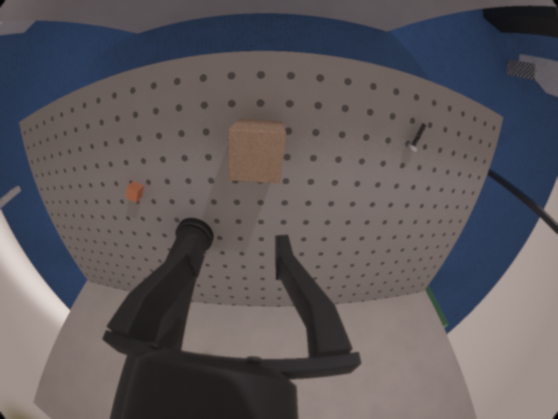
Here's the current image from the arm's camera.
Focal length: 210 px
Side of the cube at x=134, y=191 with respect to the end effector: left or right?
Left.
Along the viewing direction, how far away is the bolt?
34.1 cm.
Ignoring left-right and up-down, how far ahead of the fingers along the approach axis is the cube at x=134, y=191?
24.1 cm.
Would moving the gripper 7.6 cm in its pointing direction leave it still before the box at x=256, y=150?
Yes.
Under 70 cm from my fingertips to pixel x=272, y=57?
Yes.
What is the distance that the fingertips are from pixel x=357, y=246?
44.4 cm.
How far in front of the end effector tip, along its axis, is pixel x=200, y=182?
27.2 cm.
